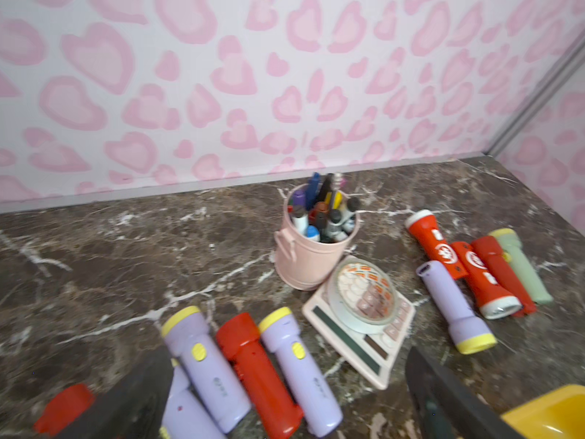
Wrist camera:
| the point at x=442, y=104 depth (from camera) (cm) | 54.3 |
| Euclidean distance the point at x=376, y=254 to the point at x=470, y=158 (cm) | 45.8 |
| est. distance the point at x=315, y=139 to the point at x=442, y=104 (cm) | 29.8 |
